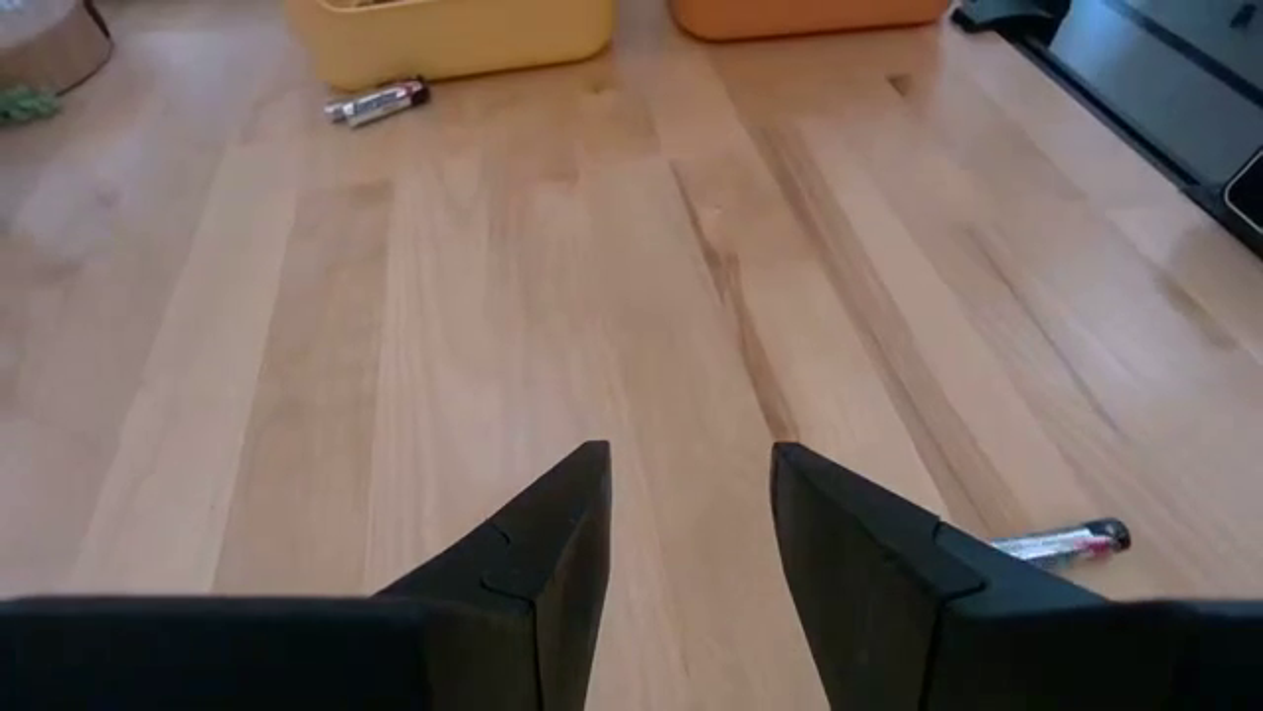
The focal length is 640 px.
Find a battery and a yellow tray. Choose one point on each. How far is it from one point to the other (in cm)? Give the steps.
Battery: pixel (1060, 542), depth ≈ 19.6 cm
Yellow tray: pixel (452, 32), depth ≈ 35.7 cm
Gap in the image plane ≈ 33.6 cm
Depth gap = 35.7 - 19.6 = 16.1 cm
Total distance = √(gap in the image plane² + depth gap²) = √(33.6² + 16.1²) = 37.3 cm
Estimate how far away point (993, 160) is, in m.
0.319
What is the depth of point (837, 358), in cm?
24.6
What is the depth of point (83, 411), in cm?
24.2
